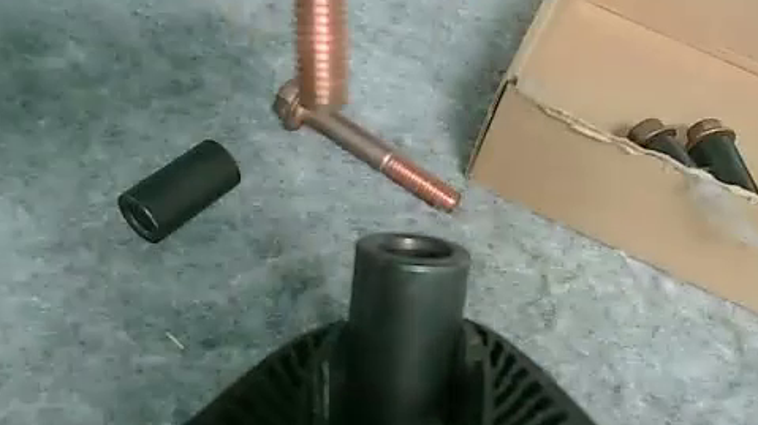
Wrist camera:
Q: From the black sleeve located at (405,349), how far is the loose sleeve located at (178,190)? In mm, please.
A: 131 millimeters.
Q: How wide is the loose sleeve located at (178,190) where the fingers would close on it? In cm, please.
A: 1.8 centimeters.
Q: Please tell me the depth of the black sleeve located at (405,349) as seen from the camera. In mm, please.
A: 111 millimeters.
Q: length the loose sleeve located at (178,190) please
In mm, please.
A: 37 millimeters.
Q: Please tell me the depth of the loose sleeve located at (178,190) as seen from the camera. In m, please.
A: 0.216 meters.
